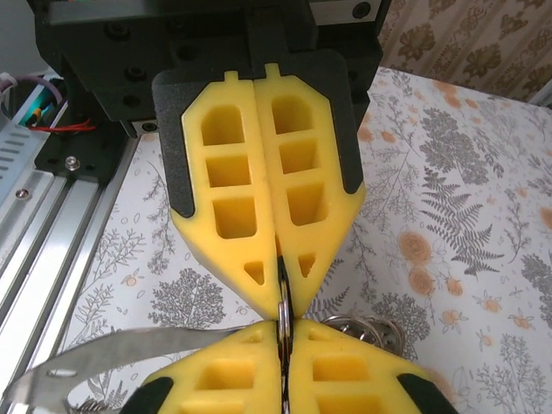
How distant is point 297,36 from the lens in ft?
0.309

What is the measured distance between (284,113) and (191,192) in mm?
34

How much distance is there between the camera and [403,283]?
35.1cm

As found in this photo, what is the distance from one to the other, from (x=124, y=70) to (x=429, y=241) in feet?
1.220

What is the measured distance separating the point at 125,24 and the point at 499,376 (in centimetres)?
39.7

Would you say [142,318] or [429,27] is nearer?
[142,318]

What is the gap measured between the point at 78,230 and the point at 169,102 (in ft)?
0.898

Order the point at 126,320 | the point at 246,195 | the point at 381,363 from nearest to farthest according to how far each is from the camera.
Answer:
the point at 381,363 < the point at 246,195 < the point at 126,320

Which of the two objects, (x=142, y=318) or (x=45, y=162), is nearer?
(x=142, y=318)

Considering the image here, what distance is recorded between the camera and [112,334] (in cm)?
25.9

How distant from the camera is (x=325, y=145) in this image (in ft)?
0.296

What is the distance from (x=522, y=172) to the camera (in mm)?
504

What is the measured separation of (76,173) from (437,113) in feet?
1.683

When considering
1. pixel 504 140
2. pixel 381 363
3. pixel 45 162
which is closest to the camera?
pixel 381 363

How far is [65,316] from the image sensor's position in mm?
268

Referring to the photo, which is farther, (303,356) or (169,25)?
(169,25)

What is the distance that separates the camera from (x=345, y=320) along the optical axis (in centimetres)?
30.4

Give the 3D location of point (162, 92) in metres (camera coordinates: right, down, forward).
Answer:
(-0.030, -0.030, 0.088)

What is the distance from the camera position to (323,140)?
0.090 m

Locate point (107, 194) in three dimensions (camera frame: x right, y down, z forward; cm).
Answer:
(-16.6, -1.3, 33.8)

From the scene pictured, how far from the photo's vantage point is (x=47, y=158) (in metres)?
0.334

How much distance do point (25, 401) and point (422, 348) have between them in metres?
0.320

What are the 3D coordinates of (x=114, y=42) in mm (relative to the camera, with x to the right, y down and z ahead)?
(-45, -46, 95)
